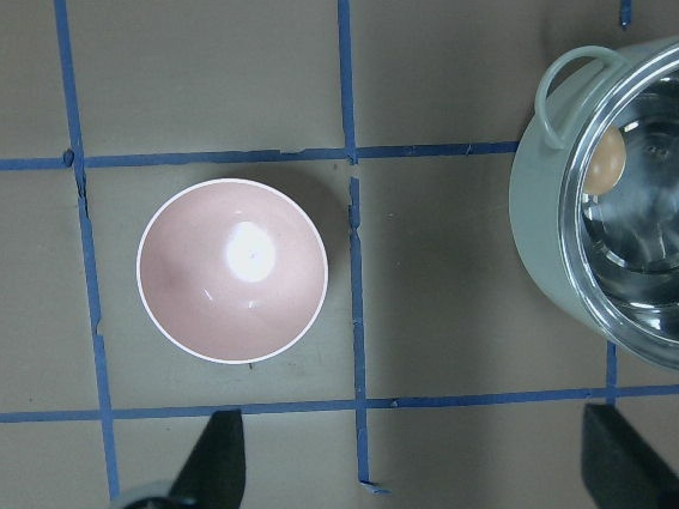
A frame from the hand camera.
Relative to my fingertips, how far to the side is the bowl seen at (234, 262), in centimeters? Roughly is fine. Close to 13 cm left.
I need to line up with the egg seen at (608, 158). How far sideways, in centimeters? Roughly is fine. Roughly 17 cm right.
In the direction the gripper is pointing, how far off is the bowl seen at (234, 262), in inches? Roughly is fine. 13 in from the fingertips.
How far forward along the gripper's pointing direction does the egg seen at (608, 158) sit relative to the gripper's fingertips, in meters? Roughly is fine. 0.27 m more.
